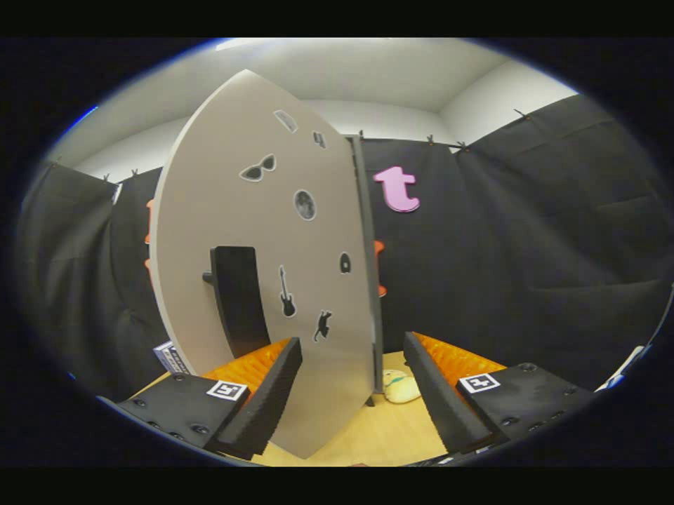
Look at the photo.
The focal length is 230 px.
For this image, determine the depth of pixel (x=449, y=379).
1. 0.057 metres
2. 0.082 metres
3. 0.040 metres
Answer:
2.
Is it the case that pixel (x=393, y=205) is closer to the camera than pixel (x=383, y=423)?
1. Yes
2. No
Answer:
2.
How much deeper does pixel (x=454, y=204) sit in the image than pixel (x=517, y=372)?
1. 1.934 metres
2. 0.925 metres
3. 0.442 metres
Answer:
2.
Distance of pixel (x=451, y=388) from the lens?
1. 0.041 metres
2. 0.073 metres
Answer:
2.
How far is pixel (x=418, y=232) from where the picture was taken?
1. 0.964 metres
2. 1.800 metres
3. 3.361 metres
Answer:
1.
